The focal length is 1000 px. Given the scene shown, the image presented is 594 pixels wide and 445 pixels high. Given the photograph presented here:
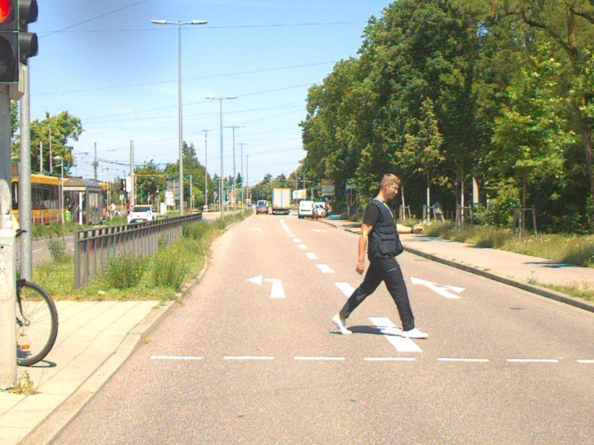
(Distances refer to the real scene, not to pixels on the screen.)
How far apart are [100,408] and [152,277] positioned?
10.8 m

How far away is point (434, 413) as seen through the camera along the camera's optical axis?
7.29 m

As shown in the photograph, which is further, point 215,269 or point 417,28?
point 417,28

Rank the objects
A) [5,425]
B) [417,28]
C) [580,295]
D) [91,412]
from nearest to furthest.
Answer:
[5,425] → [91,412] → [580,295] → [417,28]

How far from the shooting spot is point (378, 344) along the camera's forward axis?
1078 cm

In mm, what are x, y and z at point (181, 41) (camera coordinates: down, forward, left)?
(-7233, 41573, 4834)

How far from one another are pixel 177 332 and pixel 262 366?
2.67 metres

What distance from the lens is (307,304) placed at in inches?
592

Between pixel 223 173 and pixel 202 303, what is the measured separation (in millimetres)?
55533

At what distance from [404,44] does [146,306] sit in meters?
48.5

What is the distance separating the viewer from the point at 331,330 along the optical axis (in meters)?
11.9

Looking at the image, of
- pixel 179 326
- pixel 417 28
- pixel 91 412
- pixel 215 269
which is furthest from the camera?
pixel 417 28

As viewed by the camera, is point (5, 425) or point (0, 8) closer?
point (5, 425)

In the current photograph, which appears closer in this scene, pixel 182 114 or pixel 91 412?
pixel 91 412

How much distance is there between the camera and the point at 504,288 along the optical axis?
18130 mm

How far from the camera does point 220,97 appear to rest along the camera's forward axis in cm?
7100

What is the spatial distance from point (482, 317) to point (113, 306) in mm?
4994

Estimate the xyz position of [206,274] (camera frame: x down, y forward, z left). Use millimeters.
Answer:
(1033, 20976, 1900)

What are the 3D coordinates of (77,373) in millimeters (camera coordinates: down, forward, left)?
(1250, 8669, 1899)

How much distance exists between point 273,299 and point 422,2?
1920 inches

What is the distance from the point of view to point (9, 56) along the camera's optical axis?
7.49 metres

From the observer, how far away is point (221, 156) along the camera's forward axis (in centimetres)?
7108

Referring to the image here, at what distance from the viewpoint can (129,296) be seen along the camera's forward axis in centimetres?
1465
